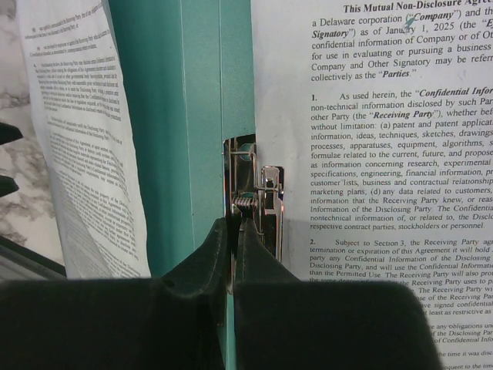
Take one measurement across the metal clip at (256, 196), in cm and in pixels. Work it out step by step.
Real span ≈ 2.7 cm
Edges: (225, 198), (281, 196)
Span in the image = √((281 − 225)² + (198 − 196)²) = 56 px
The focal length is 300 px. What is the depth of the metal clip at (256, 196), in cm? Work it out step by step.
Distance from the camera = focal length × real span ÷ span in the image = 300 × 2.7 ÷ 56 = 14.5 cm
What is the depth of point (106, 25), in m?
0.17
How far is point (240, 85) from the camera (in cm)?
14.4
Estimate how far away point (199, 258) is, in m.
0.09
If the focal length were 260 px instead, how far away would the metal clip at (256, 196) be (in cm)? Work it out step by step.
Distance from the camera = focal length × real span ÷ span in the image = 260 × 2.7 ÷ 56 = 12.5 cm
